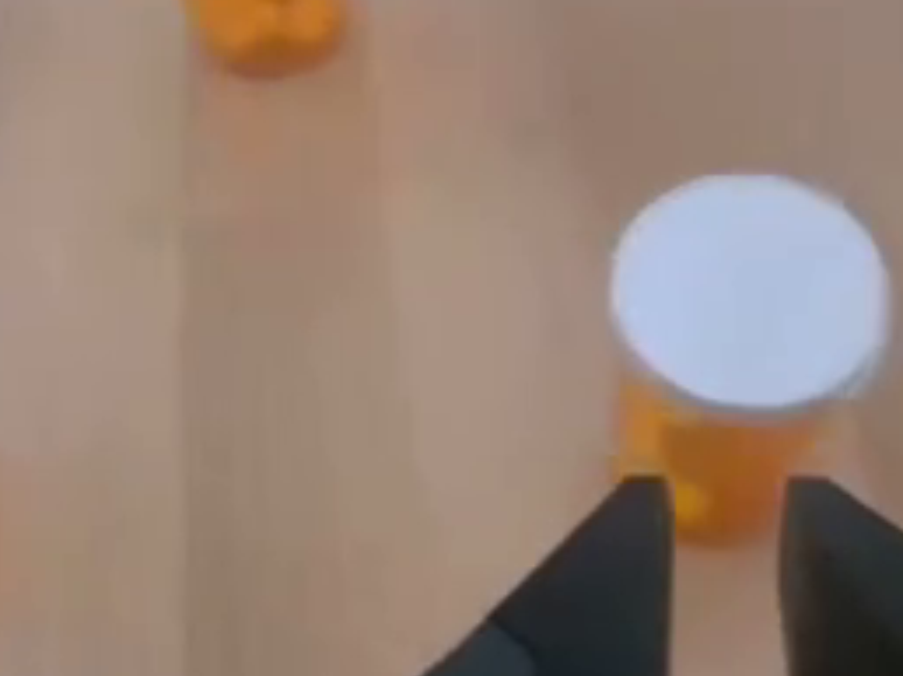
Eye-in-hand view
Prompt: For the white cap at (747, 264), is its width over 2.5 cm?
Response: Yes.

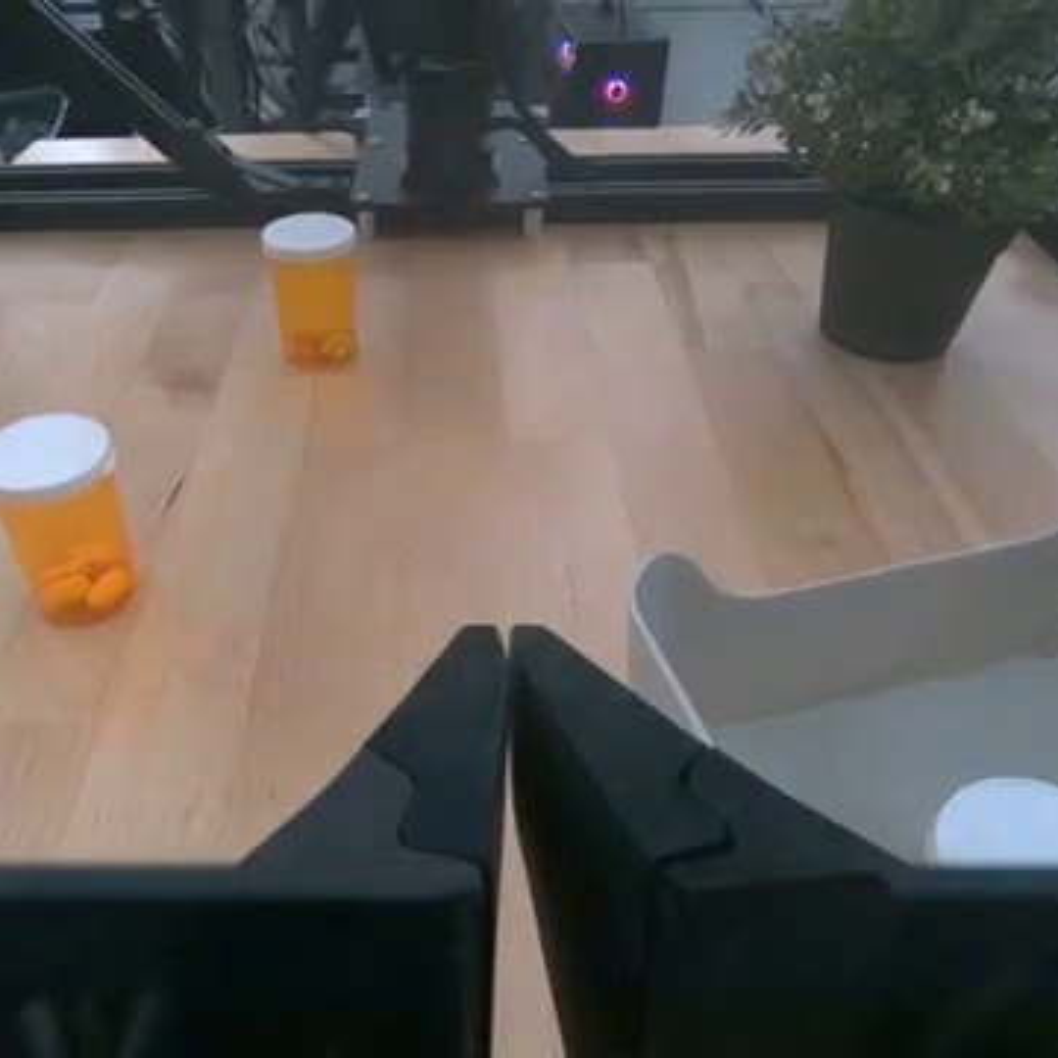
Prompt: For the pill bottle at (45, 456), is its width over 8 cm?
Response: No.

